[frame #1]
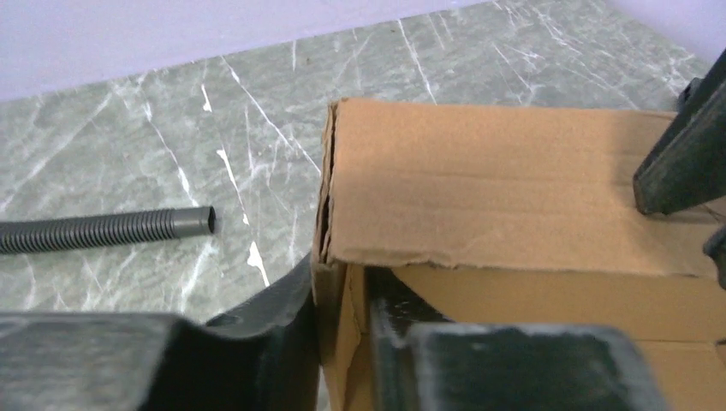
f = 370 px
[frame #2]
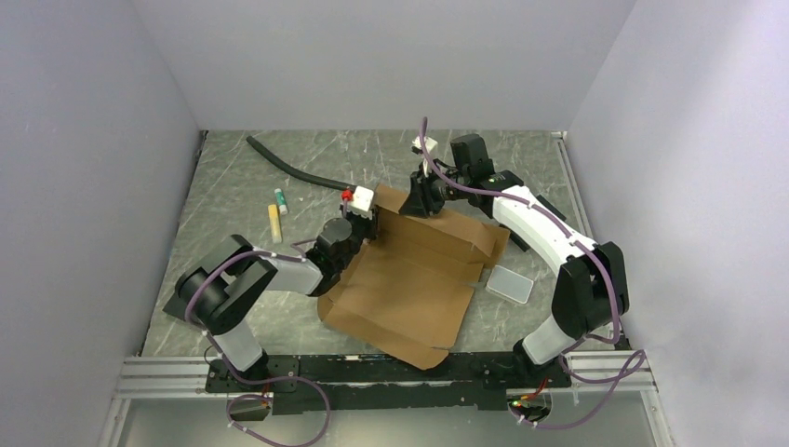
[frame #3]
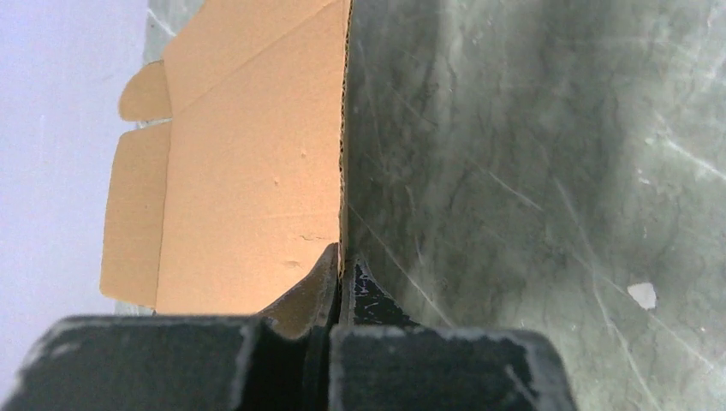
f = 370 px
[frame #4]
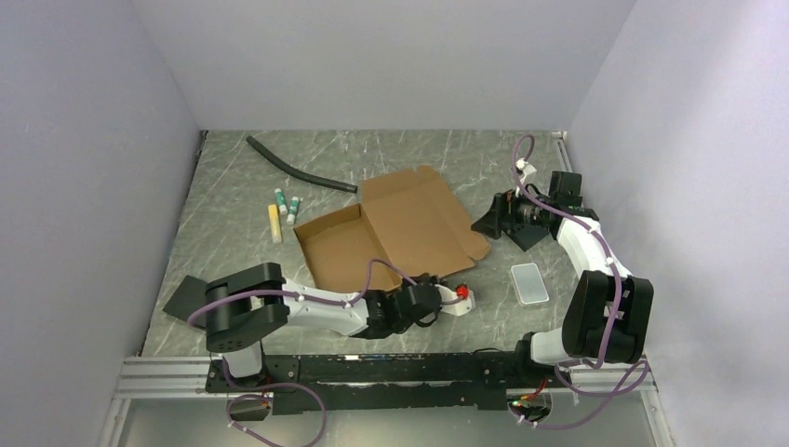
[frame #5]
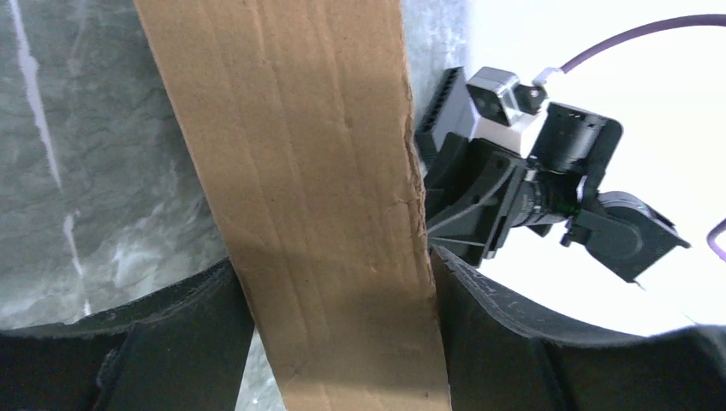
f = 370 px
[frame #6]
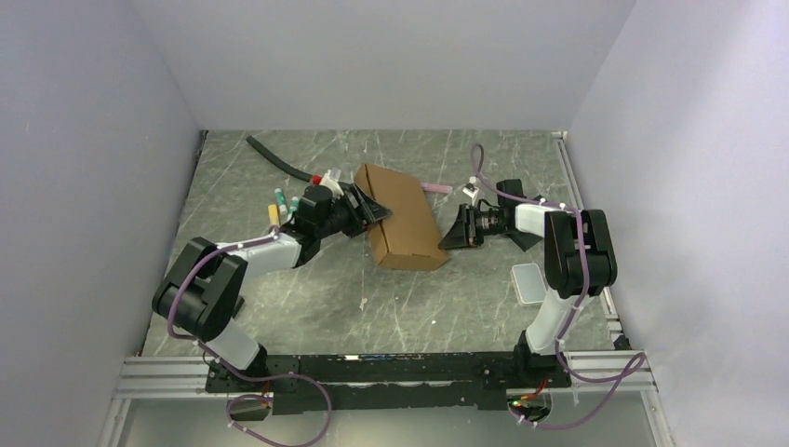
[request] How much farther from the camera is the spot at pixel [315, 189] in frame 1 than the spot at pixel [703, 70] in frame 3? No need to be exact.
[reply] 19 cm
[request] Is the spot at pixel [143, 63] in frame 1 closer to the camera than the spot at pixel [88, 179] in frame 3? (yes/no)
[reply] yes
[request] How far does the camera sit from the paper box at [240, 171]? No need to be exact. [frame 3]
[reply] approx. 24 cm
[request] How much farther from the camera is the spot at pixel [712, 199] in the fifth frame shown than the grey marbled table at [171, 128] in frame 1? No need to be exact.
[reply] 17 cm
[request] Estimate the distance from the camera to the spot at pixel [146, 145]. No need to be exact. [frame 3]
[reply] approx. 34 cm
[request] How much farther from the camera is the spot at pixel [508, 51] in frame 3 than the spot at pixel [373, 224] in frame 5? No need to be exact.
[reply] 8 cm
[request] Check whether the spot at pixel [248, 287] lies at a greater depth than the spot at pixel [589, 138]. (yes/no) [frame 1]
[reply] yes
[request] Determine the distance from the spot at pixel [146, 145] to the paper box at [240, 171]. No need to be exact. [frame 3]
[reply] approx. 16 cm
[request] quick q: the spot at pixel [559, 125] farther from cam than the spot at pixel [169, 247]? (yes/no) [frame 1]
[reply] no
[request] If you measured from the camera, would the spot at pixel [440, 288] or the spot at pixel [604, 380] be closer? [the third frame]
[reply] the spot at pixel [604, 380]
